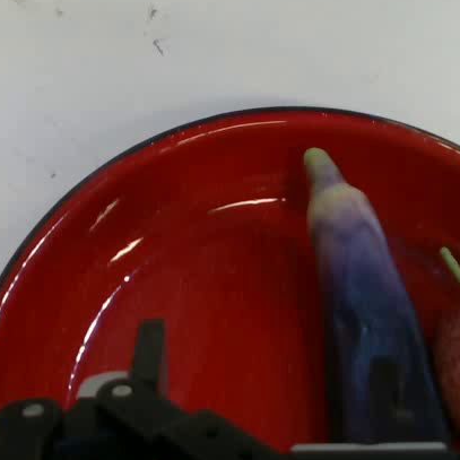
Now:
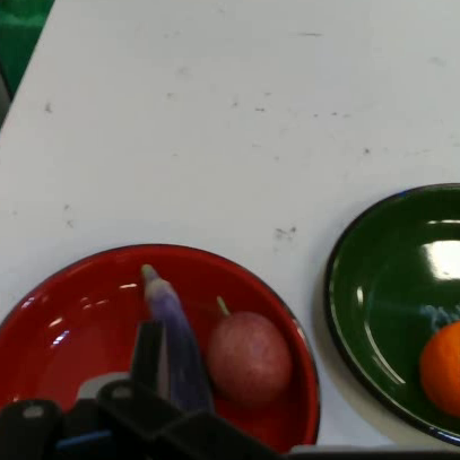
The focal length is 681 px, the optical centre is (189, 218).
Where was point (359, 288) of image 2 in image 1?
out of view
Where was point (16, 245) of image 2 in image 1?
[60, 75]
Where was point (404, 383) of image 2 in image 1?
out of view
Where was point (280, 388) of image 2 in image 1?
out of view
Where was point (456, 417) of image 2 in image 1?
out of view
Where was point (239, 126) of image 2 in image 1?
out of view
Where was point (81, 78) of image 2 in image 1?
out of view
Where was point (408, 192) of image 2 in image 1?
out of view
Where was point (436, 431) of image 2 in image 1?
out of view
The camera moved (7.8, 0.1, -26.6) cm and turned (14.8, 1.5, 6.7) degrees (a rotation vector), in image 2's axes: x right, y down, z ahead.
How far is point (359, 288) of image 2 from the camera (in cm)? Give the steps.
In image 1: out of view, so can't triangulate
Depth by eye ~ 54.4 cm
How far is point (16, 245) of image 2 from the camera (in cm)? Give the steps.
In image 1: (60, 75)
Lens distortion: small
Without the rotation = (60, 75) rotated by (-14.8, -1.5, -6.7) degrees = (38, 269)
Parallax in y = 269 - 245 = 24 px
Pixels from centre = 269 - 218 = 51 px
Depth = (focal length * move down - pixels from centre * move ahead) / parallax = (681 * 0.1 - 51 * (-26.6)) / 24 = (68.1 - (-1356.6)) / 24 = 1424.7 / 24 = 59.4 cm
